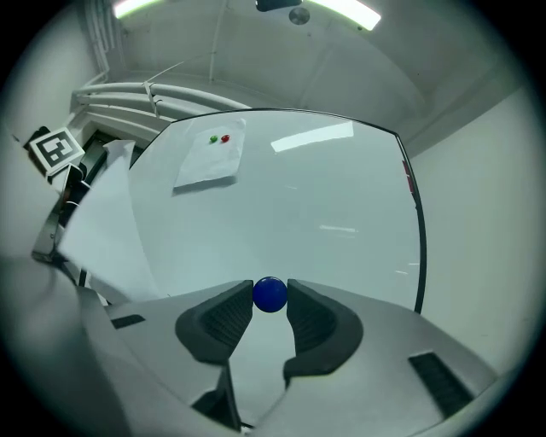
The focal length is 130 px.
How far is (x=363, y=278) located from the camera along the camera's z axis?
6.89 inches

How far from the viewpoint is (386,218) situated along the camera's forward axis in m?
0.210

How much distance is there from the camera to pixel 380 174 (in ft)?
0.828

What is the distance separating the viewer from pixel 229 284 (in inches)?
7.74

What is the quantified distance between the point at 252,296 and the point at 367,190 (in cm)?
29.0

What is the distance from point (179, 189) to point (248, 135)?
0.862ft

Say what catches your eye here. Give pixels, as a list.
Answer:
- pale ceiling [281,68]

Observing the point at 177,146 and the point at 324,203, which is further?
the point at 177,146

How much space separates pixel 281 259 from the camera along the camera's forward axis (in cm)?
20.6

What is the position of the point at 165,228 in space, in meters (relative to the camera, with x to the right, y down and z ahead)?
(-0.261, 0.030, 0.262)

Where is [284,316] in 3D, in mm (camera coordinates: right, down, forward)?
(18, 154, 168)

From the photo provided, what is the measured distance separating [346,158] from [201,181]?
1.208ft

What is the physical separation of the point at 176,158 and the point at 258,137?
30.8cm

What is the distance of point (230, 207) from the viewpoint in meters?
0.261

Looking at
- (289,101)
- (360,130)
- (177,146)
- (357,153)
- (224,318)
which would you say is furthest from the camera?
(289,101)

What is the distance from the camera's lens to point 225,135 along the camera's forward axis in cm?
37.2

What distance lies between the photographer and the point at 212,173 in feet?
0.986

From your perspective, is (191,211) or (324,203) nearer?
(324,203)
